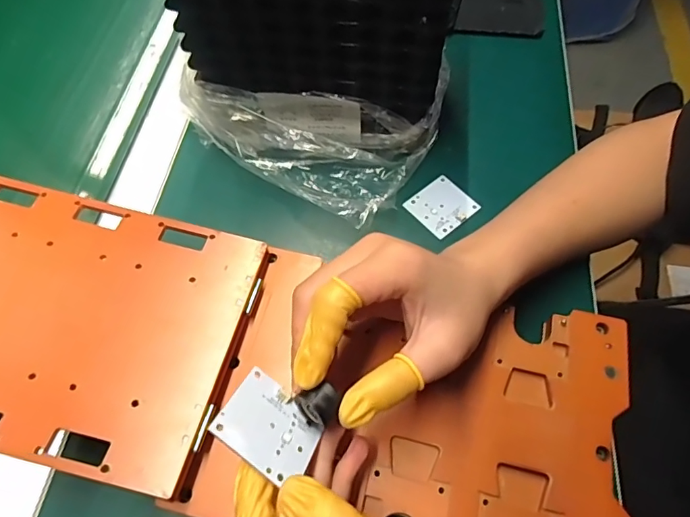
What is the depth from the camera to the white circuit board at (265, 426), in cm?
22.0
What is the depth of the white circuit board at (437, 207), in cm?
38.6
